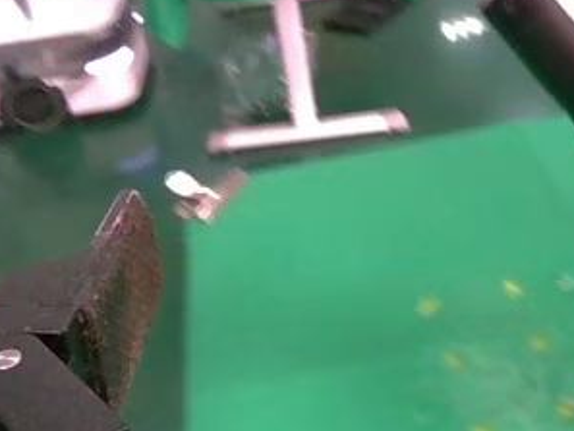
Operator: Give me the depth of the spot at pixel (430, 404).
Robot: Looks like 56.0 cm.
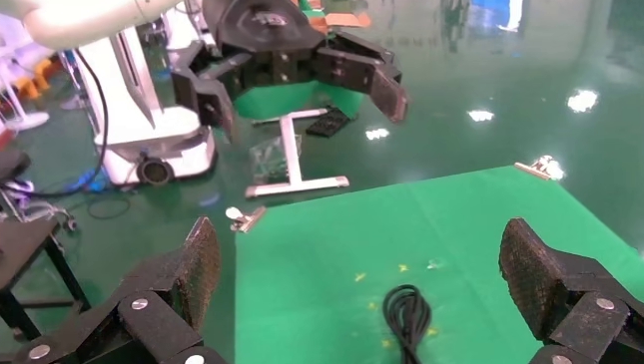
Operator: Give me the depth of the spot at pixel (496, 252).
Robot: Looks like 65.4 cm.
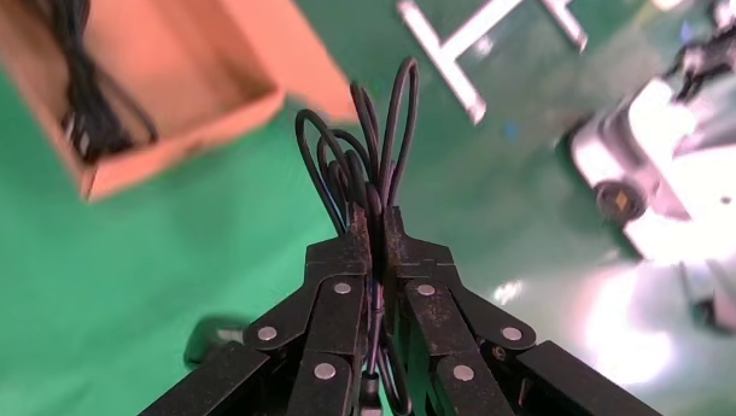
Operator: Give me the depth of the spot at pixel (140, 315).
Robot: Looks like 38.9 cm.
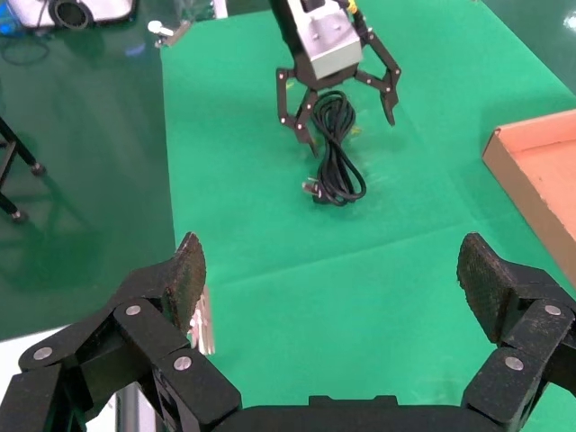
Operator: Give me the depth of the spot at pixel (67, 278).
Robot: Looks like 118.4 cm.
